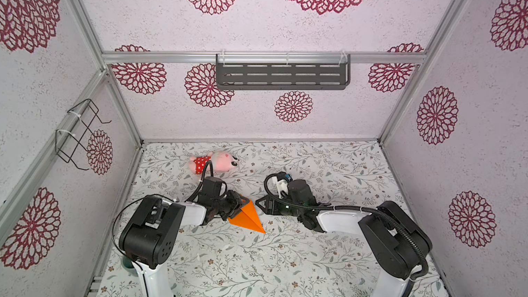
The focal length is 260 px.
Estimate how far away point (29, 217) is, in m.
0.66
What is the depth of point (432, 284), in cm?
82.9
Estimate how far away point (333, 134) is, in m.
1.27
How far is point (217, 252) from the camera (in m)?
0.89
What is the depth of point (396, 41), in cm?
92.5
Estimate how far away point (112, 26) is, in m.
0.88
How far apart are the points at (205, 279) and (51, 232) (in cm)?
47.3
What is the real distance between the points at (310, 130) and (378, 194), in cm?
42.2
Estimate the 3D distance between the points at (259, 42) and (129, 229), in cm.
74.8
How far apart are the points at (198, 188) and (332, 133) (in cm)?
76.0
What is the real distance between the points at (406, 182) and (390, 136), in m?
0.23
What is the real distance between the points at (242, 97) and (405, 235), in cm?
83.4
